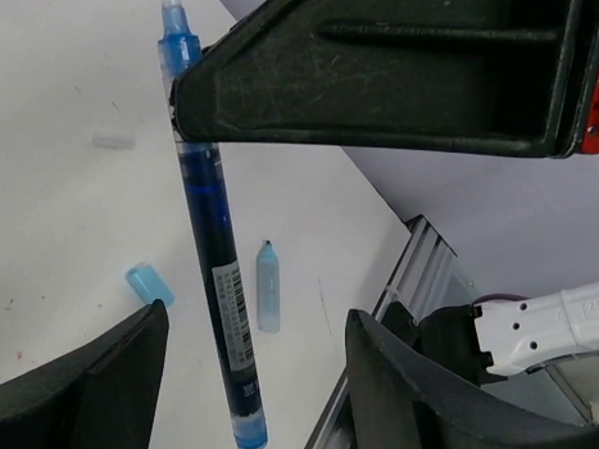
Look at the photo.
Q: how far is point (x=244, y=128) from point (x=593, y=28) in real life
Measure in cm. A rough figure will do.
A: 7
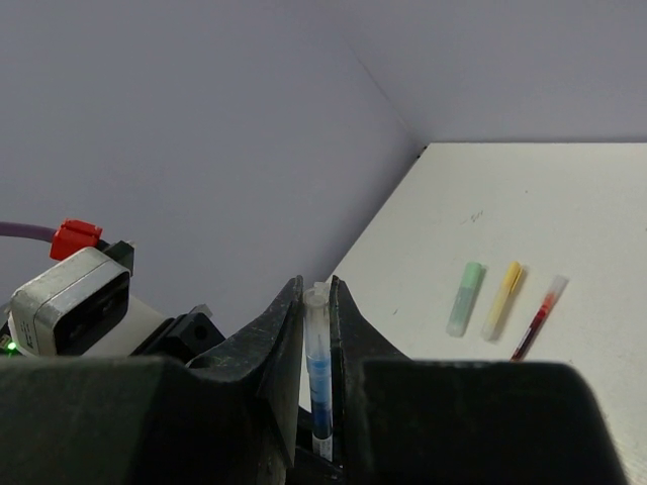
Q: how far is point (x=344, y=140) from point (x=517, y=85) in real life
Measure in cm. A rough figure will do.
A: 36
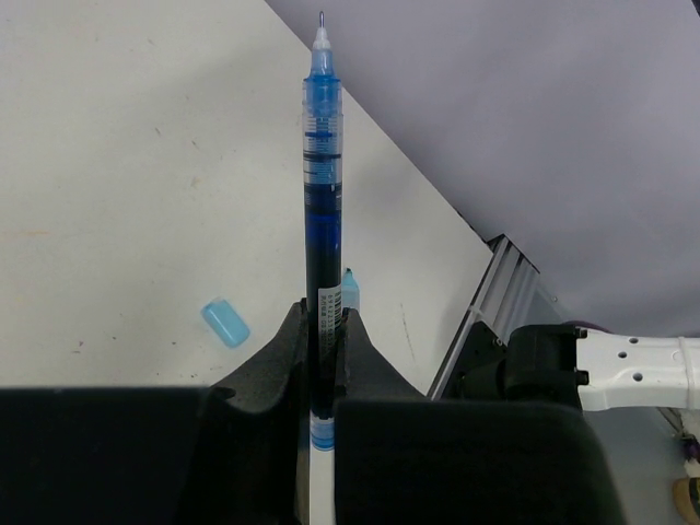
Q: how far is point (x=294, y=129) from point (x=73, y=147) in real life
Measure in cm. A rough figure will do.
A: 24
